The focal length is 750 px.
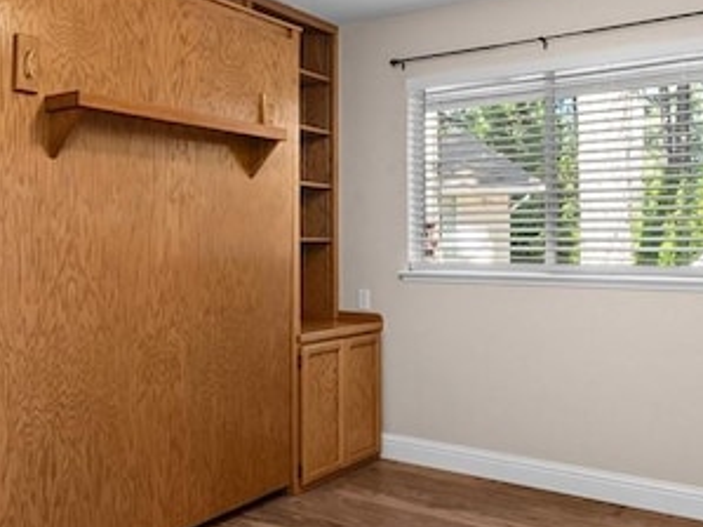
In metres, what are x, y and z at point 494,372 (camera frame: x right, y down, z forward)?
(0.74, 0.57, 3.99)

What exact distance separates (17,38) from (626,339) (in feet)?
9.47

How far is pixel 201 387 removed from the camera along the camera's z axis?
3133 millimetres

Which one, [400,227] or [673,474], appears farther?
[400,227]

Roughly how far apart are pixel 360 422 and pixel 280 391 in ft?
2.47

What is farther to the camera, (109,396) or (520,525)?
(520,525)

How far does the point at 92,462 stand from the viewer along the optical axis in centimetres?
268

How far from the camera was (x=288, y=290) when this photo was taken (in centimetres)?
360

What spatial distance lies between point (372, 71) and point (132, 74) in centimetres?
189

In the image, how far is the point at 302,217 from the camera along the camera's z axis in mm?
4564

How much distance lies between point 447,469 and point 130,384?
6.49 ft

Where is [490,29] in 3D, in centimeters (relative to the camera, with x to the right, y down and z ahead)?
(72, -123, 396)

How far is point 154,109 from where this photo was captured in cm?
271

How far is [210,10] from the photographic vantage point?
313cm

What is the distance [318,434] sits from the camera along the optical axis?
3.82 m

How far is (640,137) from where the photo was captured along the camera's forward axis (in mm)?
3580

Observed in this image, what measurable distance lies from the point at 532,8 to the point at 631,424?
6.88ft

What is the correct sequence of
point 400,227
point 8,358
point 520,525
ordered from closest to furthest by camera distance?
point 8,358 → point 520,525 → point 400,227

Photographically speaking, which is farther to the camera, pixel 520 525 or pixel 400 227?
pixel 400 227

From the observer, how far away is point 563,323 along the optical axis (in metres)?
3.79

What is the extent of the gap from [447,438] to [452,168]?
147cm

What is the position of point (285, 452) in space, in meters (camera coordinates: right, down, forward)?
(-0.32, 0.90, 3.62)

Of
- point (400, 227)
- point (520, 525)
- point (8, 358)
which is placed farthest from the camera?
point (400, 227)
